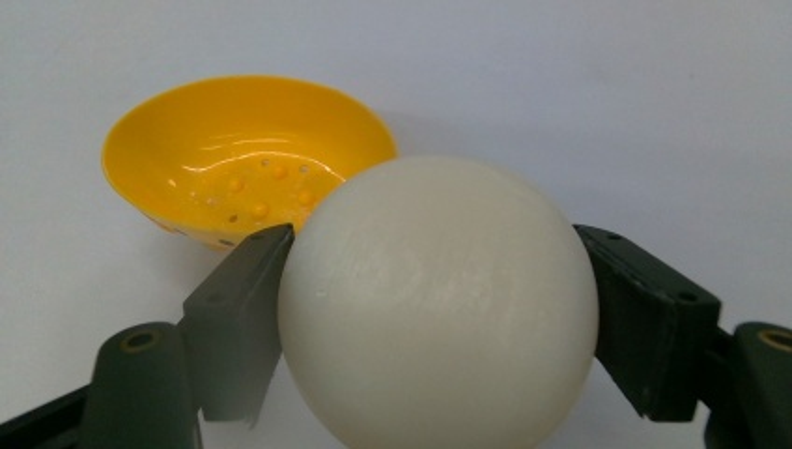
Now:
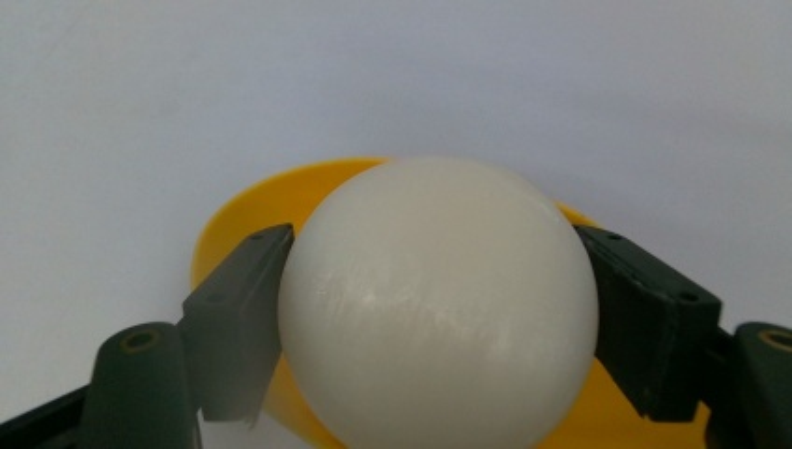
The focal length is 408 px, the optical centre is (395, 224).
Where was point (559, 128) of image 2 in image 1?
[401, 78]
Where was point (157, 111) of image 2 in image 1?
[116, 96]
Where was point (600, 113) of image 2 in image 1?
[431, 65]
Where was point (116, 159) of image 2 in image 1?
[84, 130]
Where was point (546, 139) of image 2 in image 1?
[390, 86]
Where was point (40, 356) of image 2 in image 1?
[19, 258]
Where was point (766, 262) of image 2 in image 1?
[537, 149]
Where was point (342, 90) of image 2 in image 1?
[249, 70]
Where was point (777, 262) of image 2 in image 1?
[545, 148]
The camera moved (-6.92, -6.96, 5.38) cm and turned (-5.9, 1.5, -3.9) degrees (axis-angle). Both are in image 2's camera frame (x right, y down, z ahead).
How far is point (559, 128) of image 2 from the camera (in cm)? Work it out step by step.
Same point in image 1: (401, 78)
Lens distortion: small
With the camera's turn undone = (401, 78) rotated by (5.9, -1.5, 3.9) degrees = (402, 29)
Disparity in x = 402 - 559 = -157 px
Pixels from centre = 402 - 395 = 7 px
Depth = (focal length * move right - pixels from centre * move ahead) / disparity = (408 * (-6.92) - 7 * 5.38) / (-157) = (-2823.36 - 37.66) / (-157) = -2861.02 / (-157) = 18.2 cm
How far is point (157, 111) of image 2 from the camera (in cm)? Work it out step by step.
Same point in image 1: (116, 96)
Lens distortion: small
With the camera's turn undone = (116, 96) rotated by (5.9, -1.5, 3.9) degrees = (99, 25)
Disparity in y = 25 - 111 = -86 px
Pixels from centre = 25 - 224 = -199 px
Depth = (focal length * move down - pixels from centre * move ahead) / disparity = (408 * (-6.96) - (-199) * 5.38) / (-86) = (-2839.68 - (-1070.62)) / (-86) = -1769.06 / (-86) = 20.6 cm
